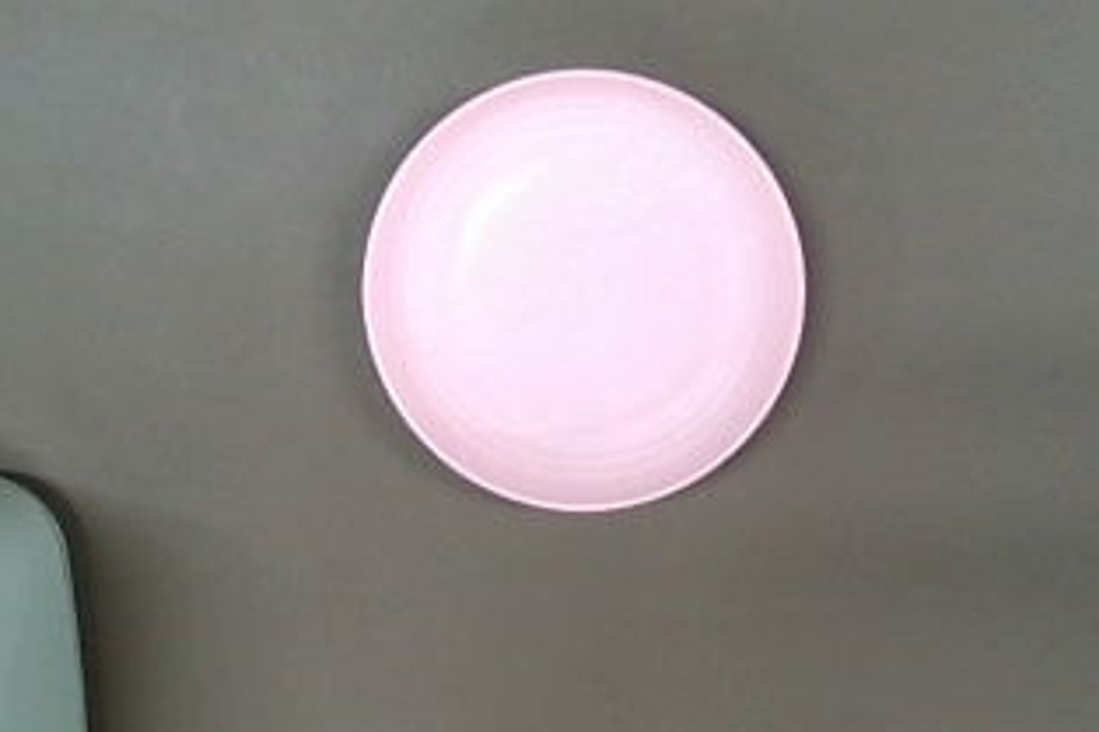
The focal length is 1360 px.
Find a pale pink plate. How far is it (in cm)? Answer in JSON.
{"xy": [586, 285], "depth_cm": 63.4}
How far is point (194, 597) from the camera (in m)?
0.67
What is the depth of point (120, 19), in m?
0.63
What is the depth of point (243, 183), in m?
0.64
